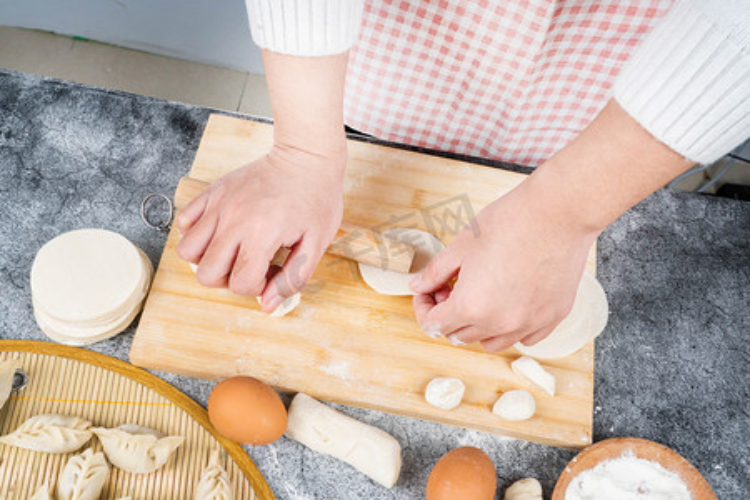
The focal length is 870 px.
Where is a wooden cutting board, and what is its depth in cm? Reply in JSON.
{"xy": [350, 312], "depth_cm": 65.3}
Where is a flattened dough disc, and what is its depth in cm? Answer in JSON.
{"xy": [85, 275], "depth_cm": 61.4}
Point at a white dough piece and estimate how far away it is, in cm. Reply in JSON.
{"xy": [100, 322], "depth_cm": 61.7}
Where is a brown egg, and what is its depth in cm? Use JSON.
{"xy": [247, 410], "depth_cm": 58.4}
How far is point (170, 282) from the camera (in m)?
0.646
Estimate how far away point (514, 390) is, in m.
0.639
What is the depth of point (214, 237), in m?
0.599
